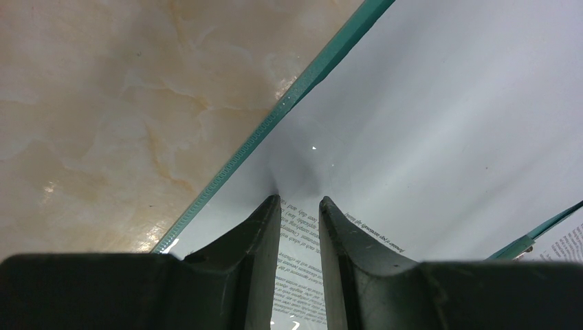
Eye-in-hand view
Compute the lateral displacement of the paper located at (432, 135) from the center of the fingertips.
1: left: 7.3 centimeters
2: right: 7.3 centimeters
2: right: 7.3 centimeters
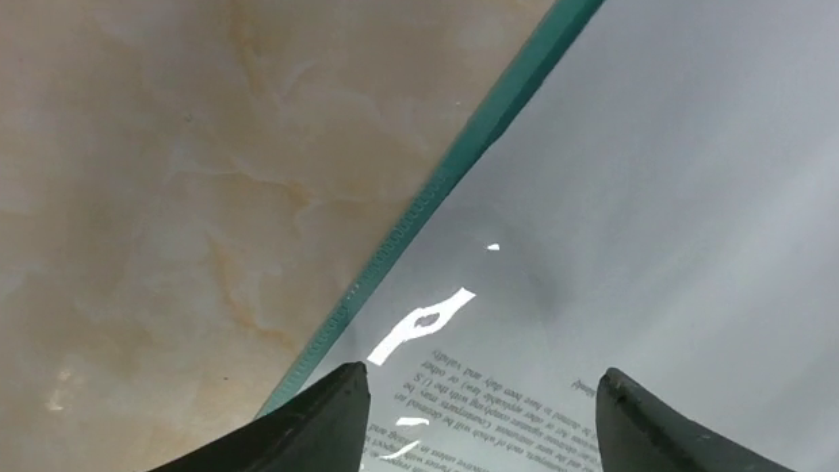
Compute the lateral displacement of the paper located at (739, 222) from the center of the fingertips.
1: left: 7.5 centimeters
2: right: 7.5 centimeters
2: right: 7.5 centimeters
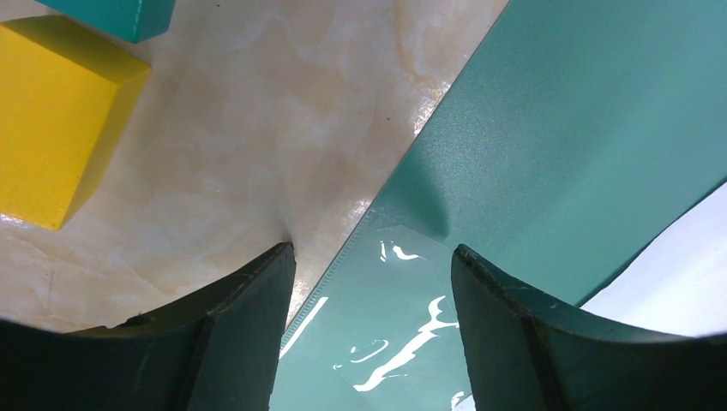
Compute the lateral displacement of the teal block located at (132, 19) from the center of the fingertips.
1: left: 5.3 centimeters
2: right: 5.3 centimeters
1: left: 5.3 centimeters
